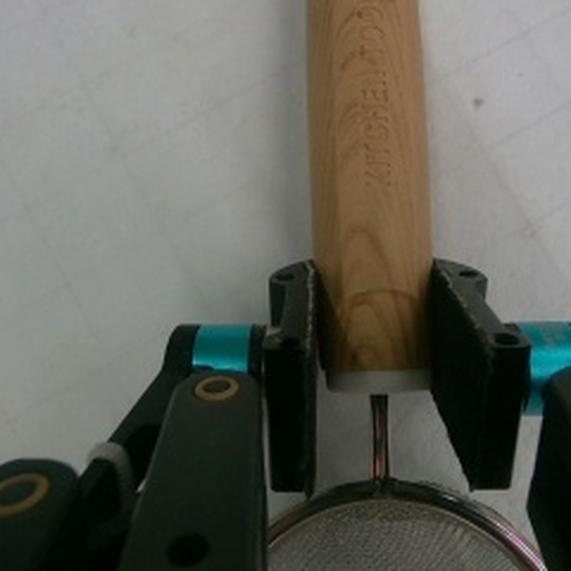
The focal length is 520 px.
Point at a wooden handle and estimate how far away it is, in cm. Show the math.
Position in the image: (365, 63)
Endpoints: (311, 197), (425, 193)
Size in the image = √((425 − 311)² + (197 − 193)²) = 114 px
Physical size ≈ 2.0 cm
Distance = focal length × physical size / size in the image = 520 × 2.0 / 114 = 9.1 cm
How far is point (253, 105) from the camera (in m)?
0.119
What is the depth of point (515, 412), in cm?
6.7
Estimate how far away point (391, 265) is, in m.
0.085
